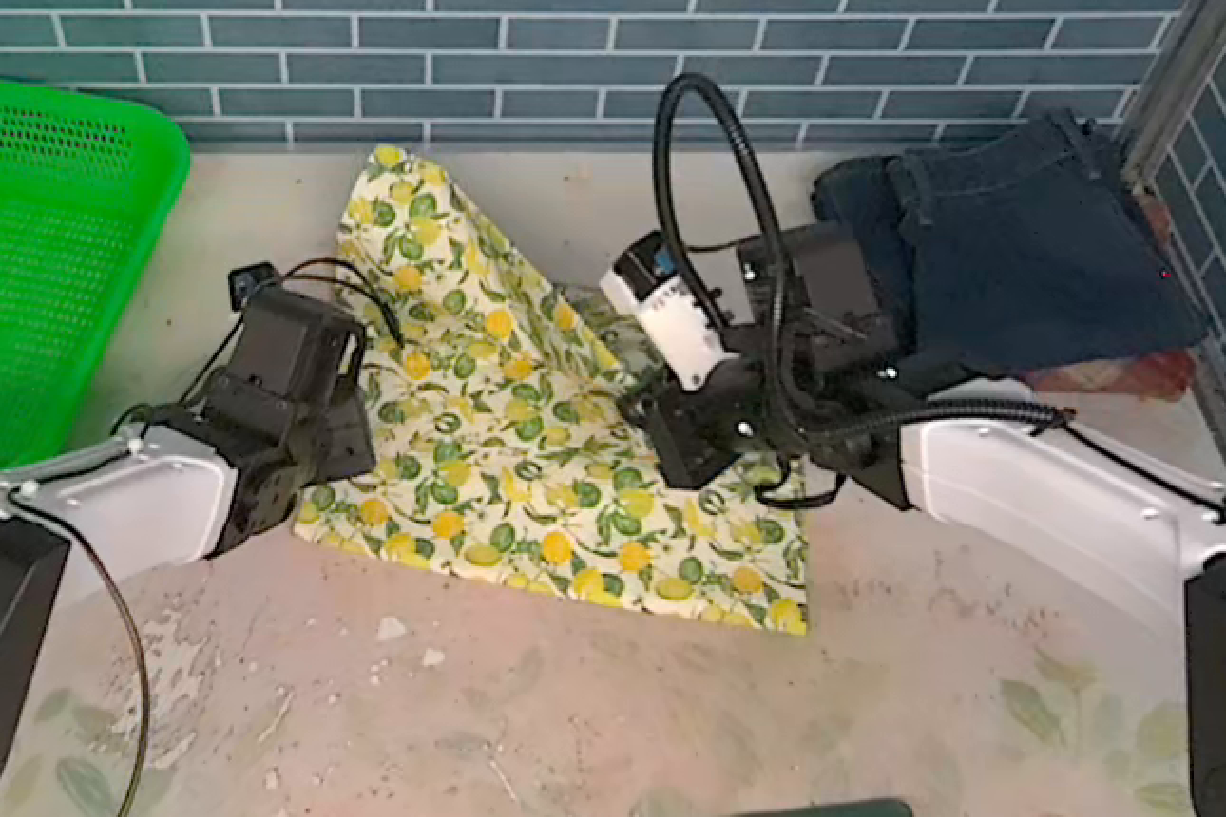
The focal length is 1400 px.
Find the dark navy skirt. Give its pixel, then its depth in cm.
(1038, 246), 109.4 cm
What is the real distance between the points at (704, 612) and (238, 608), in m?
0.318
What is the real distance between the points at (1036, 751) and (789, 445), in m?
0.302
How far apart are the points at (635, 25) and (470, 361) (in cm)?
32.8
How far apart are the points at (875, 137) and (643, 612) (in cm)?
55.3
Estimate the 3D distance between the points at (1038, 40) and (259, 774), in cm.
87.6
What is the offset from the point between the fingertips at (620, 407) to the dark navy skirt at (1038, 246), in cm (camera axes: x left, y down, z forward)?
-35.0, -11.2, 15.8
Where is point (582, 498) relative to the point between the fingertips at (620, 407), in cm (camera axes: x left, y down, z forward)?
1.8, 7.1, 6.0
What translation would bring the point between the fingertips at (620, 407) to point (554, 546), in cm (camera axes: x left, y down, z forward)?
4.0, 10.1, 4.4
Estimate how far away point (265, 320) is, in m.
0.781
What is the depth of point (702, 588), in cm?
96.4
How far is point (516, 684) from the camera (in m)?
0.928
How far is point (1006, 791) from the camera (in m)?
0.889
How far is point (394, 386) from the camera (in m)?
1.075
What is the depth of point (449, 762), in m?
0.895
